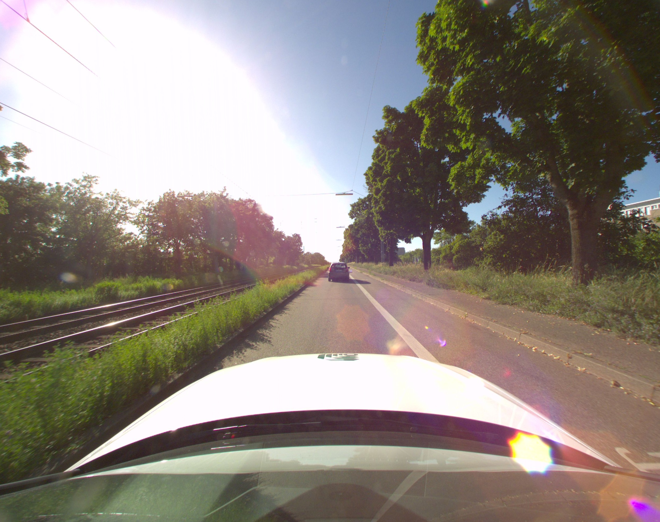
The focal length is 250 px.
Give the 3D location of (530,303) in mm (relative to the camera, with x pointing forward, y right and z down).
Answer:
(6724, 5343, 1189)

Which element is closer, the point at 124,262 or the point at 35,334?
the point at 35,334

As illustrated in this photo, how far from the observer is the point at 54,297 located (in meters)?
8.82

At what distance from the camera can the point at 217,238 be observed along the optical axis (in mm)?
36081

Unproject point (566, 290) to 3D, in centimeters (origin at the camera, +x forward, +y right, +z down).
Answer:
(651, 610, 81)

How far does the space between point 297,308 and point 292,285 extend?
461cm

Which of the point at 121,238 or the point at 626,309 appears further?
the point at 121,238

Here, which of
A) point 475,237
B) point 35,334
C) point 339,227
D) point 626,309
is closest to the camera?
point 626,309

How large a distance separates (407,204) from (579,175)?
9.78 metres

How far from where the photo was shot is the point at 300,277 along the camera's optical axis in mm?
14708

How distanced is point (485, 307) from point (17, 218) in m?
33.0

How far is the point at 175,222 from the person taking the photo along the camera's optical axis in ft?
108

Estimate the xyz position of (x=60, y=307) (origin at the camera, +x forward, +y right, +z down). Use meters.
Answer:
(8.74, -9.68, 1.68)

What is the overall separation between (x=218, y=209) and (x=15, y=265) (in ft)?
78.0

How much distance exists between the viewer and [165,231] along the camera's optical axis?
34398 millimetres

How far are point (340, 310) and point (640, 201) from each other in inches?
4336

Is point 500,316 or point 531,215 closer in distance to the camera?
point 500,316

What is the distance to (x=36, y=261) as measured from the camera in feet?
64.5

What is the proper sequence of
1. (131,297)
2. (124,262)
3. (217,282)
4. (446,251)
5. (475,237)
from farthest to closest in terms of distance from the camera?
(446,251), (475,237), (124,262), (217,282), (131,297)

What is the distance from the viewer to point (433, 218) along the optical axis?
1711 cm

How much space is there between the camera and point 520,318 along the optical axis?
5868 mm

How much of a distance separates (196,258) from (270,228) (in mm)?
15920

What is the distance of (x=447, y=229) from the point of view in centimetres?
1614
